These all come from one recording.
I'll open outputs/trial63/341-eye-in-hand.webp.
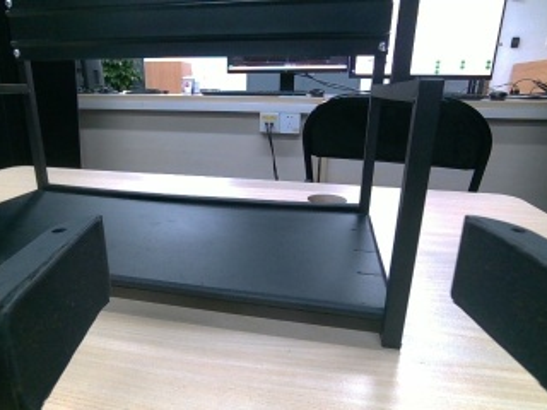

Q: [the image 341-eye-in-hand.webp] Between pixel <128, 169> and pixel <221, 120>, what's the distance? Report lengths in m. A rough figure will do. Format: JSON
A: {"estimate_m": 0.5}
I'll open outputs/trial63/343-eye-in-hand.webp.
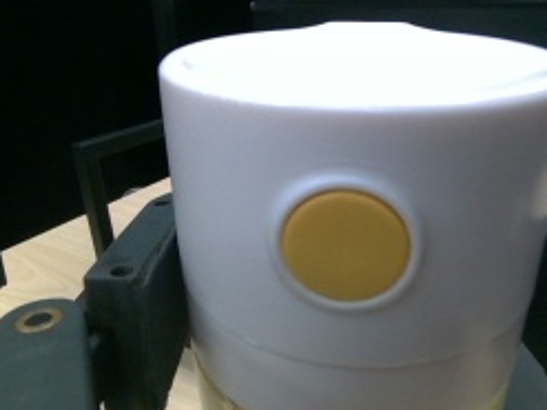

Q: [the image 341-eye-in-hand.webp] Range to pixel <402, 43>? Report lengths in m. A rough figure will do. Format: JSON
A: {"estimate_m": 0.2}
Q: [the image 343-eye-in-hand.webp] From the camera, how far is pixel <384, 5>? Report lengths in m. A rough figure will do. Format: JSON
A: {"estimate_m": 0.3}
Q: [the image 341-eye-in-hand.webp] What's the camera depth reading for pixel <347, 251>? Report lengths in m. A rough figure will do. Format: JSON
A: {"estimate_m": 0.3}
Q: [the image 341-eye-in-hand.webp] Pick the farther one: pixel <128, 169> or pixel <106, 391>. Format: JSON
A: {"estimate": "pixel <128, 169>"}
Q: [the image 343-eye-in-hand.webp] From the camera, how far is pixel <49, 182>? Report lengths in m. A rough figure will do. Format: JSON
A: {"estimate_m": 1.4}
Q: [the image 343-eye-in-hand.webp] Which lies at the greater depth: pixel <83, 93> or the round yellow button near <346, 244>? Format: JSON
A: {"estimate": "pixel <83, 93>"}
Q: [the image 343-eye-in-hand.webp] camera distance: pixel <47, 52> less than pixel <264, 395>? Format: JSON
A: {"estimate": false}
